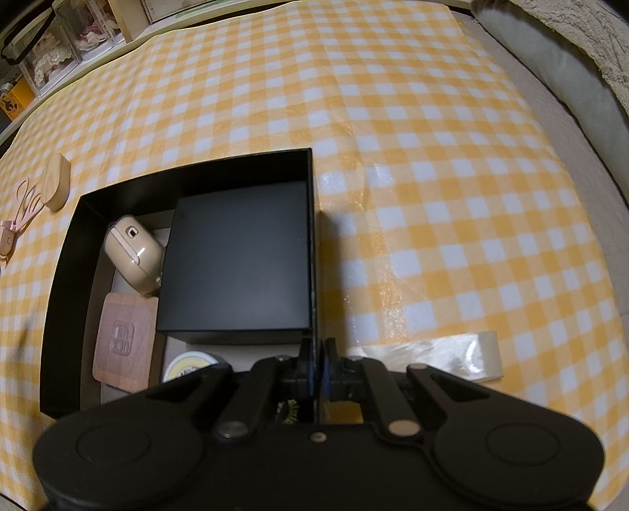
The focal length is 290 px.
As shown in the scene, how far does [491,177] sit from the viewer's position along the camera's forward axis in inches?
9.08

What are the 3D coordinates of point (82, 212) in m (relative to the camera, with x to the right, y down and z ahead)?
(-0.179, -0.047, 0.161)

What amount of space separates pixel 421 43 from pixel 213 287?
1.411ft

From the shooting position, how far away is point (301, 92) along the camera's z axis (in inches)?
10.87

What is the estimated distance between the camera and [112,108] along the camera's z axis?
29.7 centimetres

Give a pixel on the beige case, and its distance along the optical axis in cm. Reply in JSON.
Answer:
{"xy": [133, 251], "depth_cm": 17.2}

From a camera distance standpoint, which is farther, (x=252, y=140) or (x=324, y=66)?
(x=324, y=66)

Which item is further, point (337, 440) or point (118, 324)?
point (118, 324)

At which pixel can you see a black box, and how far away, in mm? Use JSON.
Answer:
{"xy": [240, 263], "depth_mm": 153}

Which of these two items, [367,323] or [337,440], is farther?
[367,323]

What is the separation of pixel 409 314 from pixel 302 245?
0.088m

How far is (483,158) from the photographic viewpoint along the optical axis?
0.239m

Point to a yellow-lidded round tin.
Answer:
[193,363]

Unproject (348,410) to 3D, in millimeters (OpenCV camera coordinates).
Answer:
(15, 75, 151)

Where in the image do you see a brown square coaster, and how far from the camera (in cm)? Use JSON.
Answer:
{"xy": [125, 337], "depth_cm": 17.4}

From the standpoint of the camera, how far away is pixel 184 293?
14.8 centimetres

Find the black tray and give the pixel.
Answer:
(63,275)

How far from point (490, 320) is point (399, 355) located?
0.074 meters

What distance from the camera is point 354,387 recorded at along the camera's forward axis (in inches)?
3.65

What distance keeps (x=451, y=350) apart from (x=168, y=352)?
0.191 m

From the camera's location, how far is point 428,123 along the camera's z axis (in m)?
0.256

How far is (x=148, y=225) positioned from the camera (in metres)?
0.193
